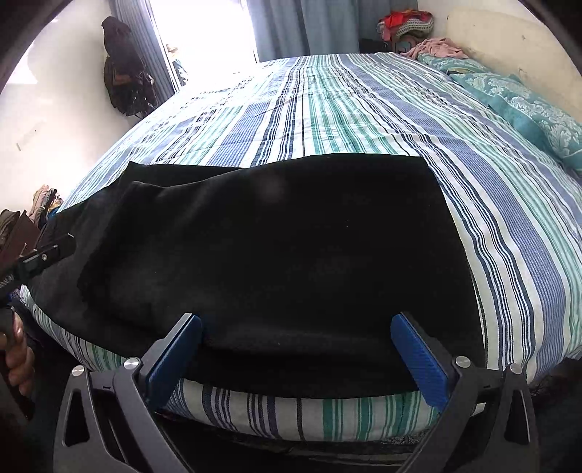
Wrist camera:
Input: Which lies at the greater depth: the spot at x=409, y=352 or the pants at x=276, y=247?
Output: I'd go with the pants at x=276, y=247.
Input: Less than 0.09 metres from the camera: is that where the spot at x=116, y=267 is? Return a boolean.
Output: False
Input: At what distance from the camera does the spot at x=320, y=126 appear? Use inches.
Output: Somewhere near 12.0 inches.
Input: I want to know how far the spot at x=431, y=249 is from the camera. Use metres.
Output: It's roughly 0.122 metres from the lens.
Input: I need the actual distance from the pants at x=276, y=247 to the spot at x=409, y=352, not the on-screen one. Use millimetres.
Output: Estimated: 94 millimetres.
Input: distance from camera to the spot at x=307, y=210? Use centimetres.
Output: Around 14.6 centimetres.
